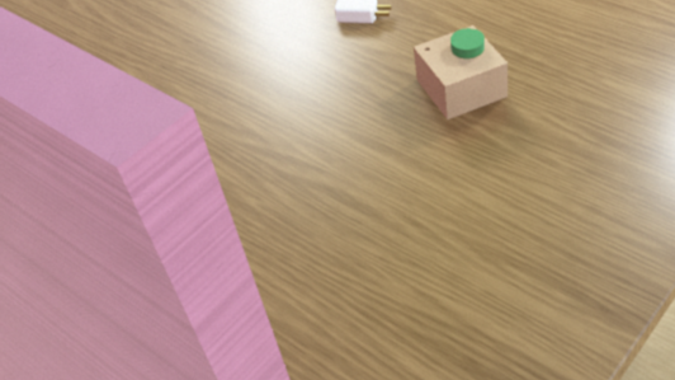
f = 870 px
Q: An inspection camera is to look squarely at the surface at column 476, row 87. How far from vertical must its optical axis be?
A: 90°
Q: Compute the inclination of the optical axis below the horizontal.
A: 46°
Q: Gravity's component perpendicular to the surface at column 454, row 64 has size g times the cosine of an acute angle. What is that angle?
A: 1°
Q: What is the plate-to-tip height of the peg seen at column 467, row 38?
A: 13 mm
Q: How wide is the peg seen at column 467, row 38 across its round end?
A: 36 mm
